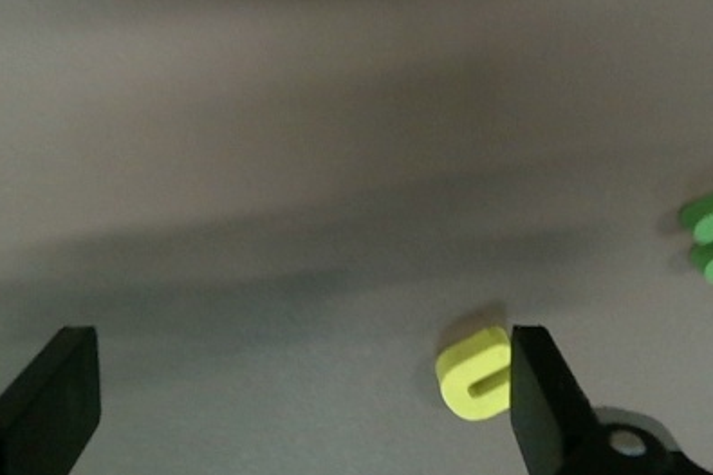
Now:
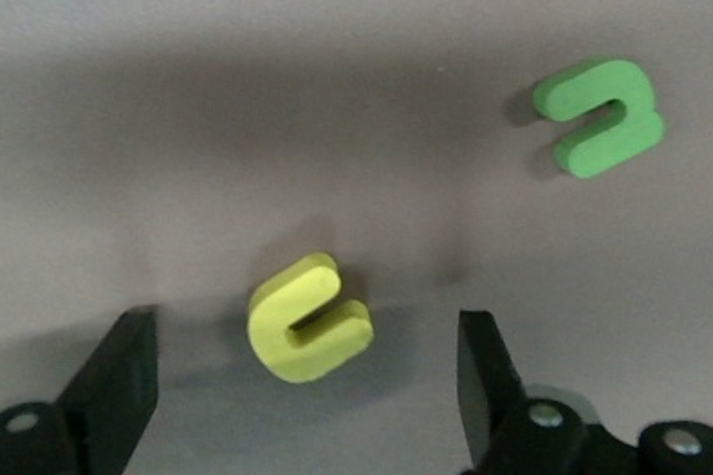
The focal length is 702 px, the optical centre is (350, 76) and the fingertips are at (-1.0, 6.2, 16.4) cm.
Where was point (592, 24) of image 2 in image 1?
out of view
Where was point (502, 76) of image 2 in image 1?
[656, 199]
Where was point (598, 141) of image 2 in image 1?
out of view
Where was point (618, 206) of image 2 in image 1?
out of view
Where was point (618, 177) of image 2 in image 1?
out of view
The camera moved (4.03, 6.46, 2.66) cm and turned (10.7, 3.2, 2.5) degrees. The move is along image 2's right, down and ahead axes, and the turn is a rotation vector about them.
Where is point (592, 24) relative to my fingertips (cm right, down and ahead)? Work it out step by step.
Match in image 1: out of view, so can't triangulate
Depth ≈ 15.7 cm
Right of the camera = (x - centre x) · depth / focal length = (592 - 350) · 15.7 / 702 = 5.4 cm
Down from the camera = (y - centre y) · depth / focal length = (24 - 76) · 15.7 / 702 = -1.2 cm
Offset = (right, down, depth) - fingertips = (5.4, -1.2, 15.7) - (-1.0, 6.2, 16.4) = (6.4, -7.4, -0.7) cm
Between the fingers? no
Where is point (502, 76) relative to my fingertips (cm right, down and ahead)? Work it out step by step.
Match in image 1: (656, 199)
Lens distortion: small
With the camera's turn undone = (656, 199) rotated by (-10.7, -3.2, -2.5) degrees = (632, 322)
Disparity in y = 322 - 76 = 246 px
Pixels from centre = 322 - 76 = 246 px
Depth = (focal length · move down - pixels from centre · move ahead) / disparity = (702 · 6.46 - 246 · 2.66) / 246 = (4534.92 - 654.36) / 246 = 3880.56 / 246 = 15.8 cm
Right of the camera = (x - centre x) · depth / focal length = (502 - 350) · 15.8 / 702 = 3.4 cm
Down from the camera = (y - centre y) · depth / focal length = (76 - 76) · 15.8 / 702 = 0.0 cm
Offset = (right, down, depth) - fingertips = (3.4, 0.0, 15.8) - (-1.0, 6.2, 16.4) = (4.4, -6.2, -0.6) cm
Between the fingers? no
